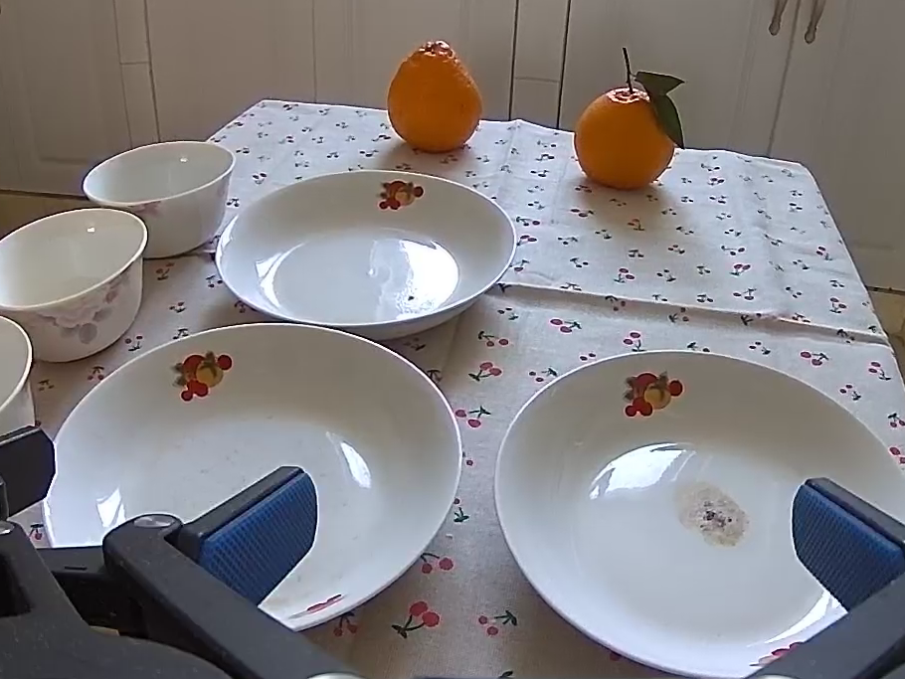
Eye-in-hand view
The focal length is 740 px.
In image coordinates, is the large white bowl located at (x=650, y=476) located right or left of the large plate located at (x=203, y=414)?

right

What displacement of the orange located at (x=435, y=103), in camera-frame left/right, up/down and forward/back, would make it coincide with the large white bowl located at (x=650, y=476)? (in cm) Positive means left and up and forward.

-14.4, -24.7, -26.5

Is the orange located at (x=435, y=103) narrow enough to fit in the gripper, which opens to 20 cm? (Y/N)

Y

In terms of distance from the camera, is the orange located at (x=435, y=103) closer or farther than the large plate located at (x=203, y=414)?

farther

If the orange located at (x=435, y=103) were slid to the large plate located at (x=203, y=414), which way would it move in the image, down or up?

down

